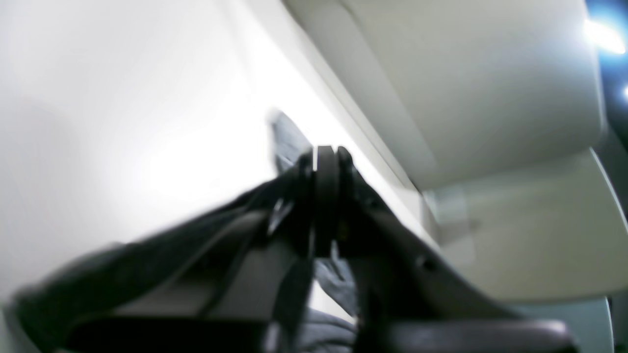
Query: How much is the distance from the spot at pixel (x=203, y=123) to the spot at pixel (x=417, y=112)?
Options: 160 millimetres | 295 millimetres | 86 millimetres | 544 millimetres
Result: 544 millimetres
Query: Depth reading at the spot at pixel (x=148, y=145)?
Options: 123 millimetres | 520 millimetres | 253 millimetres | 1067 millimetres
Result: 253 millimetres
Query: how far away is the spot at pixel (x=216, y=24) from the camera in this shot
Options: 383 millimetres | 232 millimetres
Result: 383 millimetres
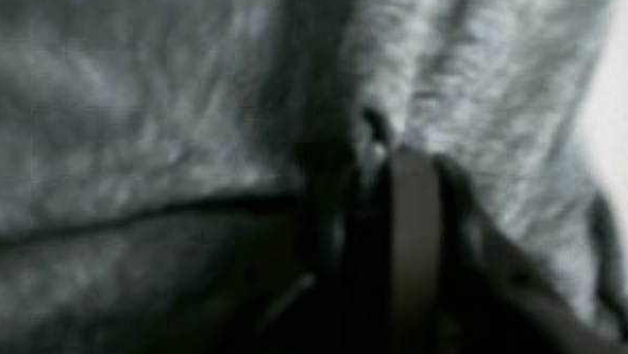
Query: How much is the distance from the spot at pixel (x=2, y=74) to the spot at pixel (x=627, y=55)?
Options: 341 millimetres | 1199 millimetres | 182 millimetres | 639 millimetres
Result: 182 millimetres
Query: Depth reading at the spot at pixel (x=49, y=63)?
Options: 58 millimetres | 103 millimetres
Result: 103 millimetres
Query: how far away is the spot at pixel (x=2, y=74) from the camera in this shot
Options: 185 millimetres | 100 millimetres
Result: 100 millimetres
